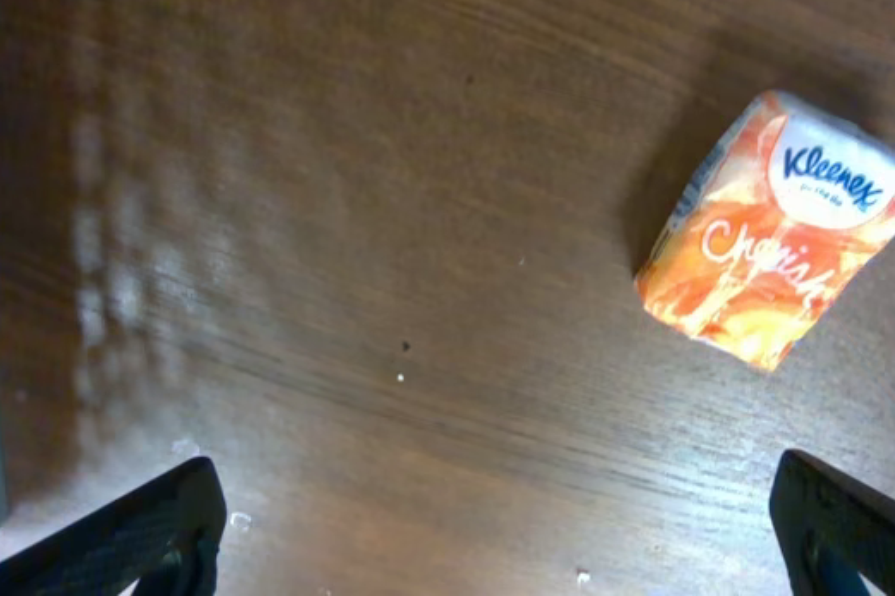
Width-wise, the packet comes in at 0.077 meters.
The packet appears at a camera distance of 0.159 meters.
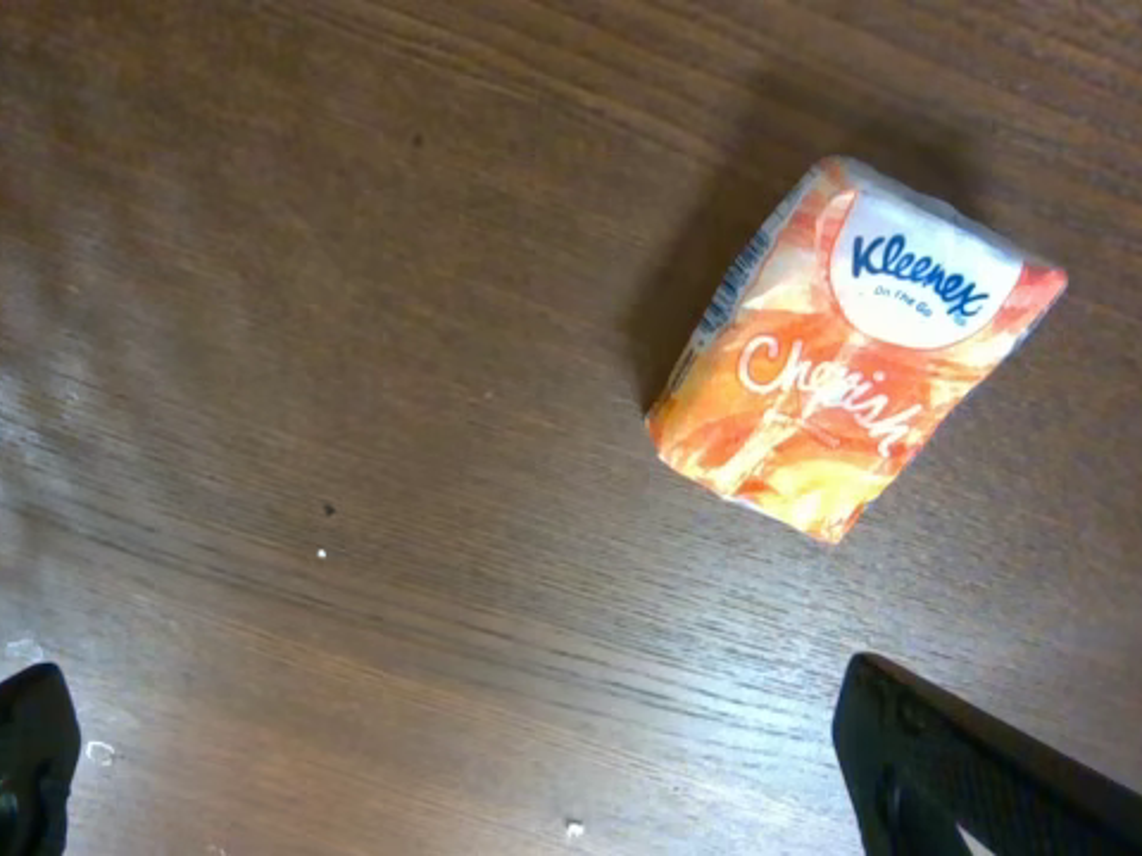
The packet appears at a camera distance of 0.158 meters.
